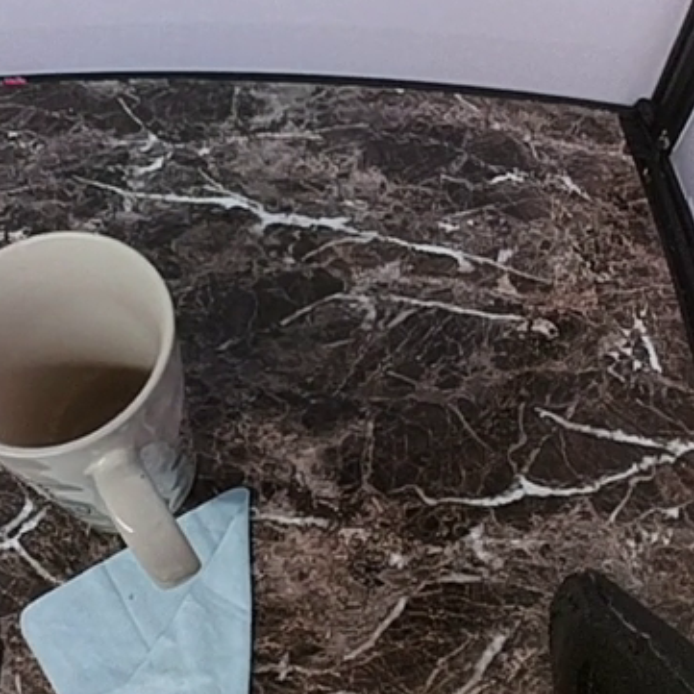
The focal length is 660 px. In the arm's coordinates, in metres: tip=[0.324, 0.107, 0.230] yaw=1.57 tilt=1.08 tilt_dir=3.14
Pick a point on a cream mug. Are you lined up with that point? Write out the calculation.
Cream mug: at (52, 352)
Where the gripper would land if it went straight down: (281, 678)
Error right in the picture ≈ -0.097 m
Error up in the picture ≈ 0.126 m
Picture right, in the arm's axes = (cos(yaw), sin(yaw)) = (cos(1.57), sin(1.57)) = (0.001, 1.000)
Picture up, in the arm's axes = (-sin(yaw), cos(yaw)) = (-1.000, 0.001)
Move = error right × picture right + error up × picture up = -0.097 × (0.001, 1.000) + 0.126 × (-1.000, 0.001) = (-0.126, -0.097) m
Target = tip + move = (0.324, 0.107) + (-0.126, -0.097) = (0.198, 0.010) m
Distance to move = √((-0.126)² + (-0.097)²) = 0.159 m
Lined up (within 0.02 m)? 0.159 ≥ 0.02, so no
